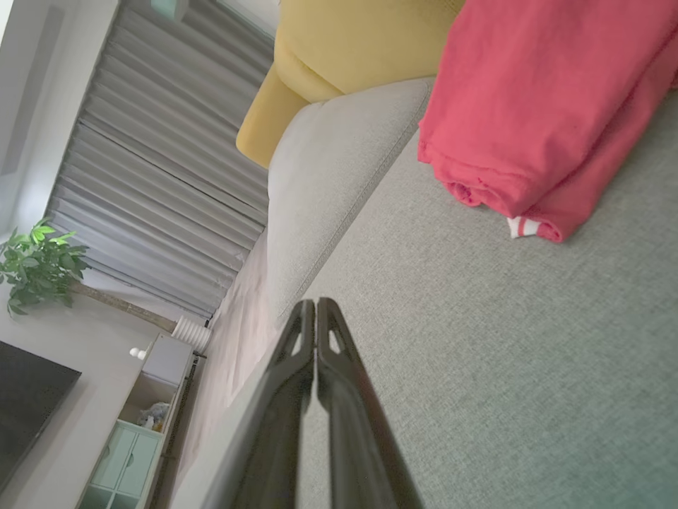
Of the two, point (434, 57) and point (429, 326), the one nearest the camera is point (429, 326).
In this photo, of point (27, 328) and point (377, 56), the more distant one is point (27, 328).
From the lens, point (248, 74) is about 3320mm away.
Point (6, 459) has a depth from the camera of 1697mm.
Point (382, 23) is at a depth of 613mm.
